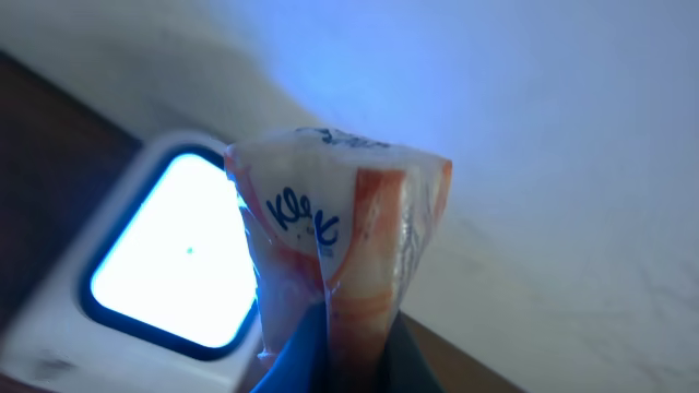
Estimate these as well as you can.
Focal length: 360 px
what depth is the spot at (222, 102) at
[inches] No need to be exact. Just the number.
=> 9
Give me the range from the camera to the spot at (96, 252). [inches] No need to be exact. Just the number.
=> 6
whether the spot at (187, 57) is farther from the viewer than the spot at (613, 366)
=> No.
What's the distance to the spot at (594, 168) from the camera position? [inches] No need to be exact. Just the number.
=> 7
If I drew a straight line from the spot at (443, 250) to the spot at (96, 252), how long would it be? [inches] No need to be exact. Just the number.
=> 8
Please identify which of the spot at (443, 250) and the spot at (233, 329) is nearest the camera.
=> spot at (233, 329)
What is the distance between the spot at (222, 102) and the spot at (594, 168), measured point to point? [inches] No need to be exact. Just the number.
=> 8
